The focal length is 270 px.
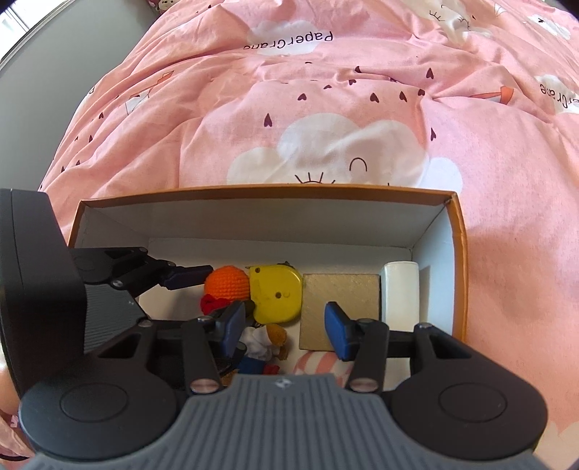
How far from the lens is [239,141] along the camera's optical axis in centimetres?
27.4

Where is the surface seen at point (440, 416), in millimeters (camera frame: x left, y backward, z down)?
(-33, -43, 36)

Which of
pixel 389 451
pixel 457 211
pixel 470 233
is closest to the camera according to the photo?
pixel 389 451

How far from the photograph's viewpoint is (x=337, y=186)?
0.14 m

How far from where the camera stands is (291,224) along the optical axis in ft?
0.69

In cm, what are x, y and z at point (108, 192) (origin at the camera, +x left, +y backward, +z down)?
(20.9, -26.3, -6.3)

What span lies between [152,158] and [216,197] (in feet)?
0.59

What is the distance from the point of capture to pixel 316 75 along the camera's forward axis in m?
0.30

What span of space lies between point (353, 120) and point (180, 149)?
0.669 ft

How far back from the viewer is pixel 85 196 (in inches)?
10.81

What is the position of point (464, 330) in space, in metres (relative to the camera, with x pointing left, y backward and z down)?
(-0.091, -0.113, 0.043)

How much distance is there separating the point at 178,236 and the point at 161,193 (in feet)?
0.38

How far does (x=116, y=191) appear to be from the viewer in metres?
0.27

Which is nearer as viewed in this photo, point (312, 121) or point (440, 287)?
point (440, 287)

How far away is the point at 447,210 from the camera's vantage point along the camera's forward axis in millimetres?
140

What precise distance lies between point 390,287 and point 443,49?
32.9 centimetres

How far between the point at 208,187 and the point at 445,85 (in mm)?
304

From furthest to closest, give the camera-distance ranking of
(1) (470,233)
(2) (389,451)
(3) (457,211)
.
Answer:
(1) (470,233) → (3) (457,211) → (2) (389,451)

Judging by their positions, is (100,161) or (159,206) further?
(100,161)

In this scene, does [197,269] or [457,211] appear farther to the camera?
[197,269]

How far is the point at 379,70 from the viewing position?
11.08 inches

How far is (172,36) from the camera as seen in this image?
388mm

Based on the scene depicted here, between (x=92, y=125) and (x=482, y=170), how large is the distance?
54.9 cm
